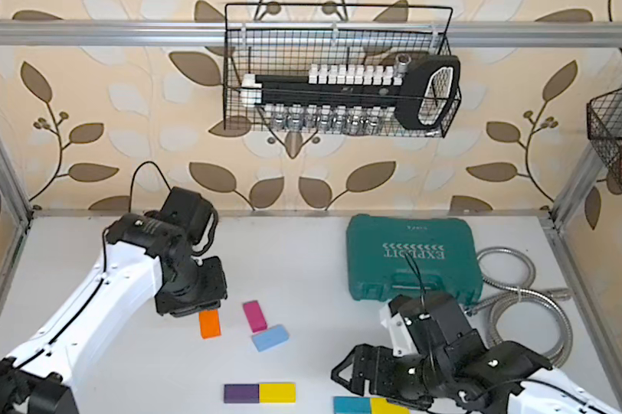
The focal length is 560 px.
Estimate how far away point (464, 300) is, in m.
1.048
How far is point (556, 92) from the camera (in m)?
1.042
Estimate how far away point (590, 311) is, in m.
1.100
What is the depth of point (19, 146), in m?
1.146
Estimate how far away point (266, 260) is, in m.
1.328
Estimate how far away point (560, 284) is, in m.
1.107
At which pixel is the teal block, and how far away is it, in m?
(341, 406), 0.954 m
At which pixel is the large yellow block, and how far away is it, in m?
(279, 392), 0.946 m
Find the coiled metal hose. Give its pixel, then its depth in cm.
(532, 317), 104.7 cm
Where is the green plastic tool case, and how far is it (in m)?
(390, 258), 1.090 m
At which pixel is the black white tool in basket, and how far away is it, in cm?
(423, 91), 85.2 cm
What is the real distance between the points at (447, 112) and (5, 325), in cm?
87.5
